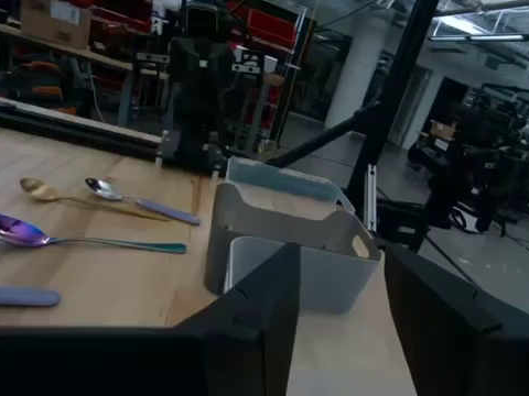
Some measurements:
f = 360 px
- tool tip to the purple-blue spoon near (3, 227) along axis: 22 centimeters.
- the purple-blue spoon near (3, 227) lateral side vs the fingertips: Left.
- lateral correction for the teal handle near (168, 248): Left.
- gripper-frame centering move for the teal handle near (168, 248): 19 centimeters to the left, 15 centimeters down.
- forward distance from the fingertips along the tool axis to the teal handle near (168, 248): 30 centimeters.
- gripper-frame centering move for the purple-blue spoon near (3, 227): 32 centimeters to the left, 9 centimeters down.
